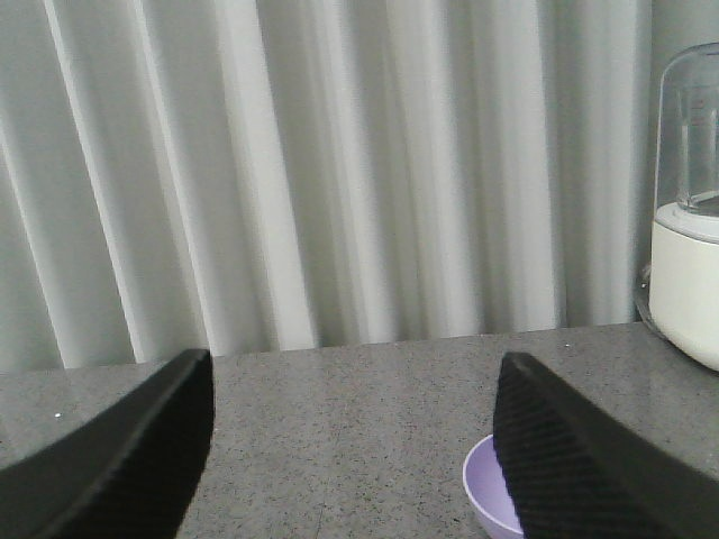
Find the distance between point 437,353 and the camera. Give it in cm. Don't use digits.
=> eighty centimetres
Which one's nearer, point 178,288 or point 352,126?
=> point 352,126
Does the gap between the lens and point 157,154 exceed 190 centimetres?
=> no
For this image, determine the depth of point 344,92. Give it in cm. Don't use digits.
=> seventy-four centimetres
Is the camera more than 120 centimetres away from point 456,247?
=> no
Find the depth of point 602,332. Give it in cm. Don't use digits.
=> seventy-nine centimetres
